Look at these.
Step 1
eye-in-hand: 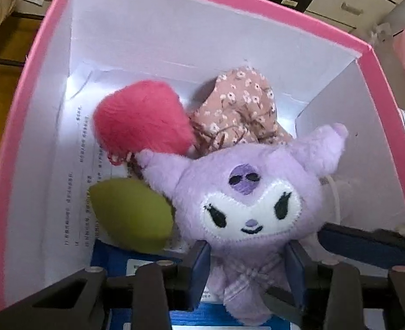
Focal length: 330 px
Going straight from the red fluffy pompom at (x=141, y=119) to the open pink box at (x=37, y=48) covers 9.2 centimetres.
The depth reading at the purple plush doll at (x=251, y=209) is 14.7 centimetres.
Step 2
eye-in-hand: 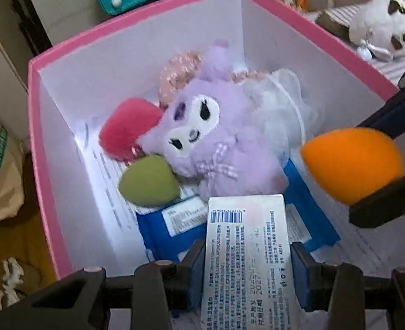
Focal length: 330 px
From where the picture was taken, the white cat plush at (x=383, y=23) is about 30.1 centimetres away.
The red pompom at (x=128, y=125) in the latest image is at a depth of 27.4 centimetres.
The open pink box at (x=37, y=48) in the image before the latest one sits 11.1 centimetres from the camera.
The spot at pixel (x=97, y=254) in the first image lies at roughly 17.4 centimetres from the camera.
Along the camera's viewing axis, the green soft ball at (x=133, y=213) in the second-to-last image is 17.0 centimetres out.
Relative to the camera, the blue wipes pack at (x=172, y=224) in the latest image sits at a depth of 23.4 centimetres.
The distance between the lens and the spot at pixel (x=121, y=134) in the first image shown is 19.7 centimetres.
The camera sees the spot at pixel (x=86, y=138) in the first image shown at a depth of 21.5 centimetres.
